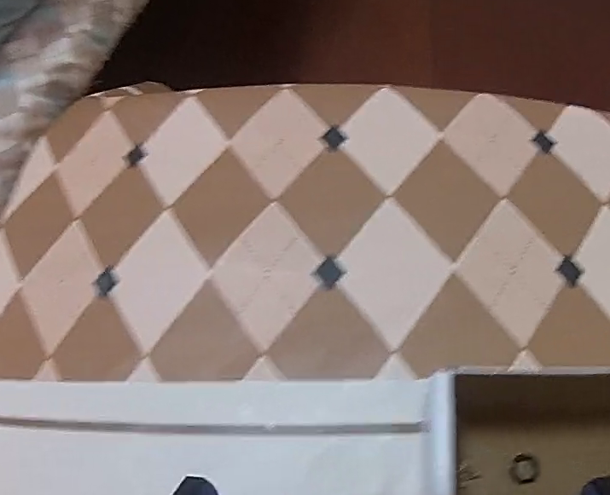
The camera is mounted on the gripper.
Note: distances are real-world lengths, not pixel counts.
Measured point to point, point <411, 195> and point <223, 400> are 14 cm apart.
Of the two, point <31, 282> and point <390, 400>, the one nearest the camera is point <390, 400>.
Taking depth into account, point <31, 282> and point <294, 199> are 16 cm apart.
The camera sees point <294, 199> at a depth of 28 cm.
